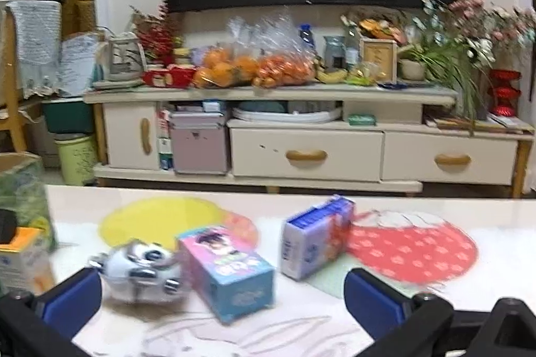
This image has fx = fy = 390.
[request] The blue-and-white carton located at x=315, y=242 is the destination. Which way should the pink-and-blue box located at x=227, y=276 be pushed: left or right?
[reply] right
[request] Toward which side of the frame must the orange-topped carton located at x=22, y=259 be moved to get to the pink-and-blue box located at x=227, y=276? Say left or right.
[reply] right
